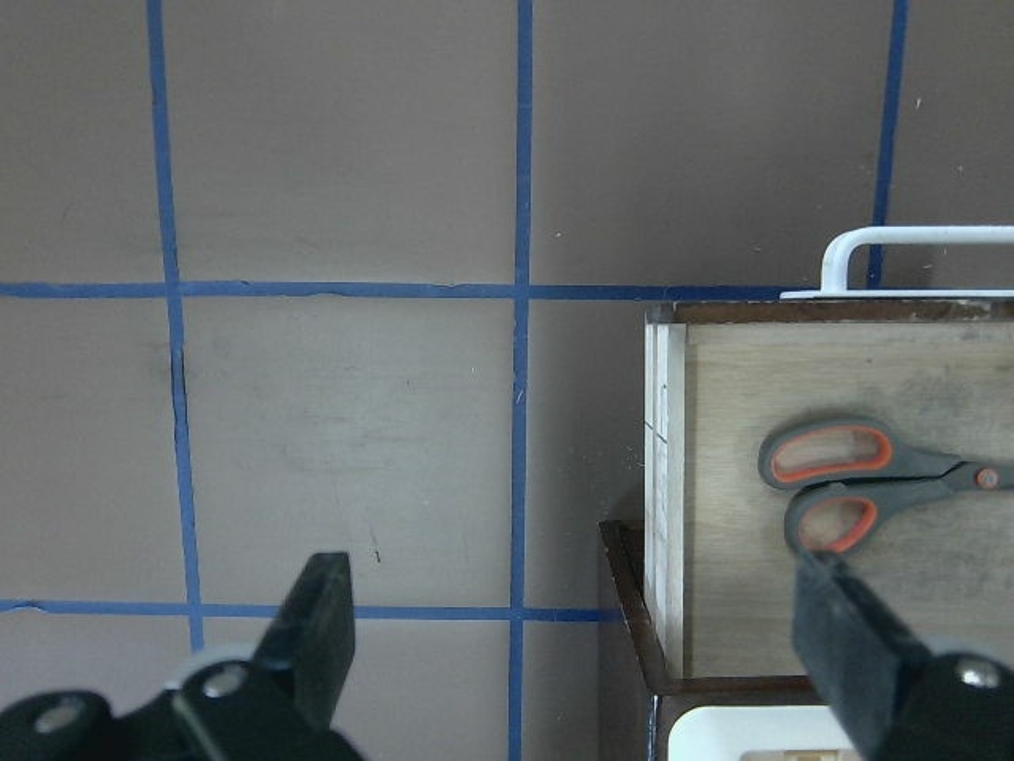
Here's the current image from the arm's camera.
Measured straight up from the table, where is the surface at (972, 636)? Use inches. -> About 5.1 inches.
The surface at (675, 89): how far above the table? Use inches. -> About 0.0 inches.
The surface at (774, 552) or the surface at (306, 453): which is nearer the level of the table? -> The surface at (306, 453).
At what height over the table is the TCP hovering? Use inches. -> About 14.1 inches.
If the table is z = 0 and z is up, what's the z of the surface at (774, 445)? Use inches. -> About 5.1 inches.
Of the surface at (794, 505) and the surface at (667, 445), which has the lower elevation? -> The surface at (794, 505).
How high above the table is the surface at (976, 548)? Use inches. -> About 5.0 inches.
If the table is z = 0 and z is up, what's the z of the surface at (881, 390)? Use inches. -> About 4.7 inches.
